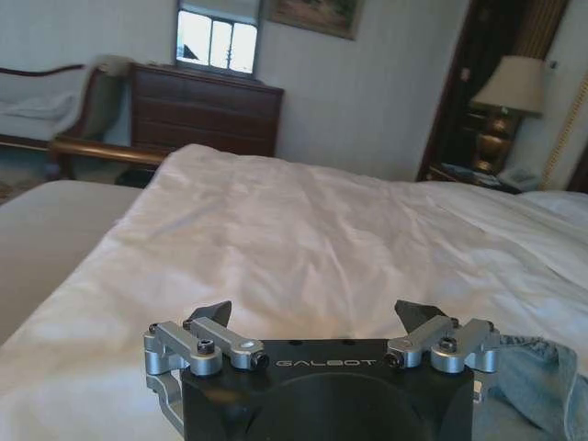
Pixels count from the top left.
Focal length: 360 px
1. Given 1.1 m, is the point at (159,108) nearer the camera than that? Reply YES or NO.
NO
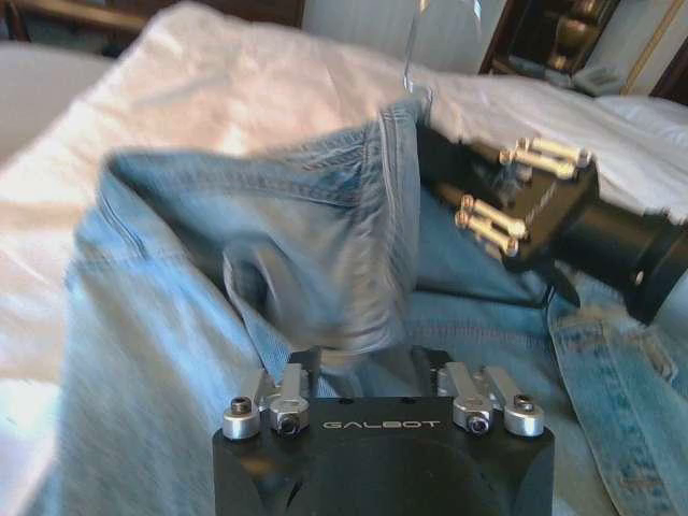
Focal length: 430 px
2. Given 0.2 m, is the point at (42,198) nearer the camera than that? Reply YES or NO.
NO
